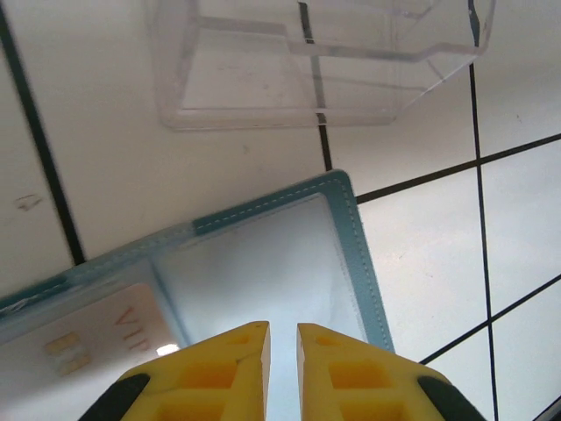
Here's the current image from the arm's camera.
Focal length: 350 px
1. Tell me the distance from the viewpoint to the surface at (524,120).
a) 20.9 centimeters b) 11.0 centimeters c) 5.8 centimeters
a) 20.9 centimeters
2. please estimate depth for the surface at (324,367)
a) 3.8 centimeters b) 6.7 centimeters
b) 6.7 centimeters
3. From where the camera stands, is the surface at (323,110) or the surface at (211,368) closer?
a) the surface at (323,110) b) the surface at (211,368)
b) the surface at (211,368)
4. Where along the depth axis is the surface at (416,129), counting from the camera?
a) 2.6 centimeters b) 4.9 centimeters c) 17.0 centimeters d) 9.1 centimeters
c) 17.0 centimeters
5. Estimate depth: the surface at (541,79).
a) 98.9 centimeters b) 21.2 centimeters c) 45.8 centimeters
b) 21.2 centimeters
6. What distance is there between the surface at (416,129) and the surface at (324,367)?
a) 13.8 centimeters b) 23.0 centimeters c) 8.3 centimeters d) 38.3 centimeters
a) 13.8 centimeters
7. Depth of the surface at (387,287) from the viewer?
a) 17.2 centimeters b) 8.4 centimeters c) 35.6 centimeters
a) 17.2 centimeters
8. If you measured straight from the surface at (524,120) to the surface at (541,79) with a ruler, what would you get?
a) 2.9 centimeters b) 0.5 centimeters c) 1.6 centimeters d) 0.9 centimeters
a) 2.9 centimeters
